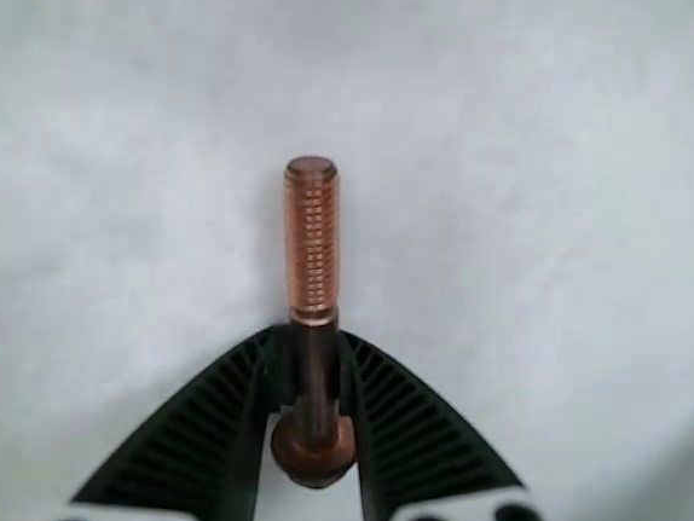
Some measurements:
(1) Give the depth of the bare white table at (559,160) relative to the camera. Tell me briefly.
Solution: That's 13.4 centimeters.
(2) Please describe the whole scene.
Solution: A robot gripper with two black ribbed fingers is seen from above a plain, pale surface. Between its fingers is a copper-coloured bolt with a rounded head, its threaded end pointing toward the top of the photo. Nothing else is lying on the surface in view.
(3) What's the depth to the surface at (347,229)? Tell me briefly.
Solution: 12.3 centimeters.
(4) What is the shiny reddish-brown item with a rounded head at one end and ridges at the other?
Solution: A metal bolt
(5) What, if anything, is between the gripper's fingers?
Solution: The gripper is holding a copper-coloured bolt by its smooth shank.
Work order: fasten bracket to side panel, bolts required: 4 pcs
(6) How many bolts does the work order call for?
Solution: 4 pcs
